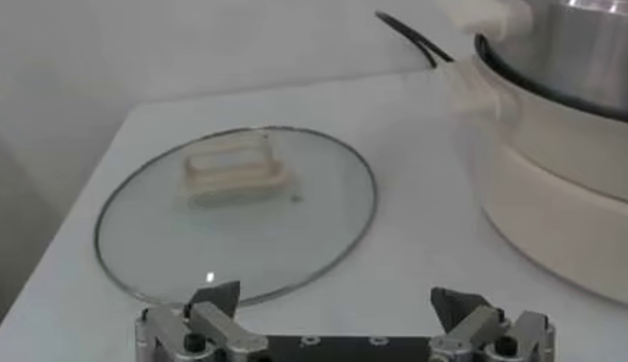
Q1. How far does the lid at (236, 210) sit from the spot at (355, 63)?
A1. 0.312 metres

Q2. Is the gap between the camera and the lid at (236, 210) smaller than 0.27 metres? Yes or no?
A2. no

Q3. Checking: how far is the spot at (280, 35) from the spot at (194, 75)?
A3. Around 0.134 metres.

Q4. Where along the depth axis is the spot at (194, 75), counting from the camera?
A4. Close to 0.660 metres.

